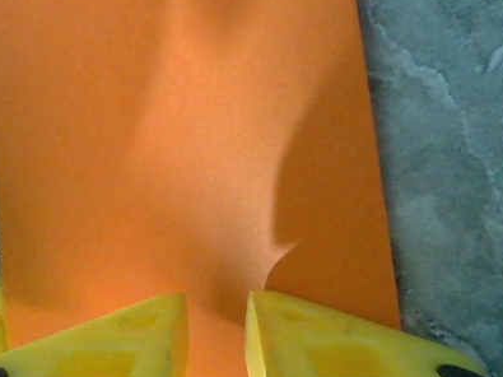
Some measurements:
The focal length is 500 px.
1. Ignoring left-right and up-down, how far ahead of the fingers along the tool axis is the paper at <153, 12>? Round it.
Estimated 1 inch.
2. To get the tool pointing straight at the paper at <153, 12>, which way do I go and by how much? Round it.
The offset is 1 inch to the left and 2 inches up.
